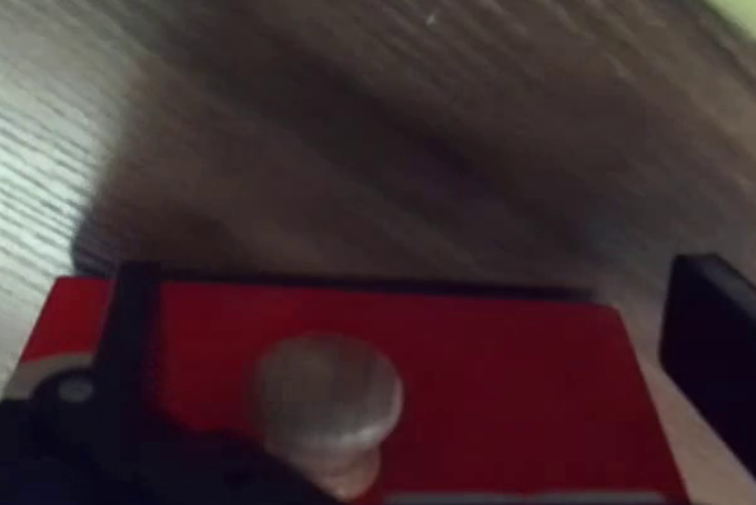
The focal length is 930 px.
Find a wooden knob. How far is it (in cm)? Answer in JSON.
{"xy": [329, 398], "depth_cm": 14.1}
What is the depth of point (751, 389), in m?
0.138
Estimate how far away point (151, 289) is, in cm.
14.6
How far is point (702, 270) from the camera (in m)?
0.153
